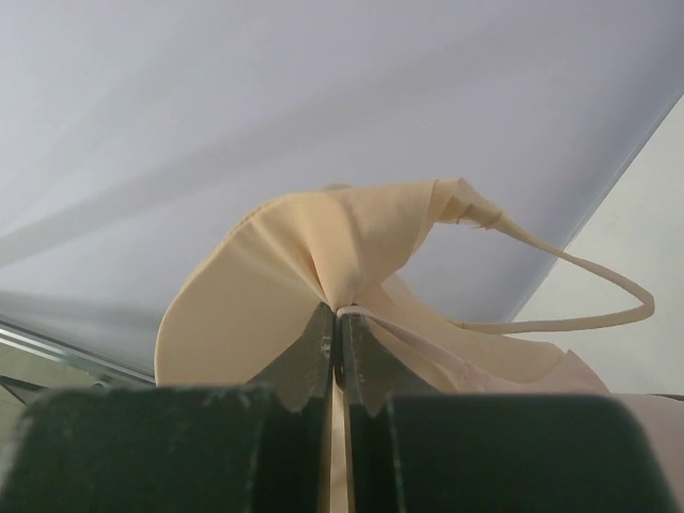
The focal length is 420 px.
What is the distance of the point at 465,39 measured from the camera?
0.59 metres

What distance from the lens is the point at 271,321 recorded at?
0.481 feet

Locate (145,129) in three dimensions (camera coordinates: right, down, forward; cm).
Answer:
(-29.5, -19.8, 61.9)

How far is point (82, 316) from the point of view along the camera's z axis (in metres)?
0.75

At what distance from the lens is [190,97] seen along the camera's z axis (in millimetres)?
604

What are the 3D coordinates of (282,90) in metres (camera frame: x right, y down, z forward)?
(-0.088, -0.250, 0.607)

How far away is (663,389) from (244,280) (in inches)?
18.35

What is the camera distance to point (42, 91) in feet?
1.94

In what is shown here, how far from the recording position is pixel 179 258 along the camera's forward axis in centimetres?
70.6

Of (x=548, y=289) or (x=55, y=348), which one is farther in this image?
(x=55, y=348)

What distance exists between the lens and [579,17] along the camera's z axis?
0.59 metres

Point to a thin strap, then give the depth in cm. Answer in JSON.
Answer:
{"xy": [601, 270], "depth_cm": 54.6}

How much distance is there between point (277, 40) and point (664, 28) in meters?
0.56

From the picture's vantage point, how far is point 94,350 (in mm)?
775

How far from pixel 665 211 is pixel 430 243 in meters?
0.32

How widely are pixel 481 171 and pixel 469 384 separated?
57.4cm

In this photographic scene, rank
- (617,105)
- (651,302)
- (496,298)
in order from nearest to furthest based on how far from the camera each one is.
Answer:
(651,302) < (617,105) < (496,298)

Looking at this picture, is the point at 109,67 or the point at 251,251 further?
the point at 109,67
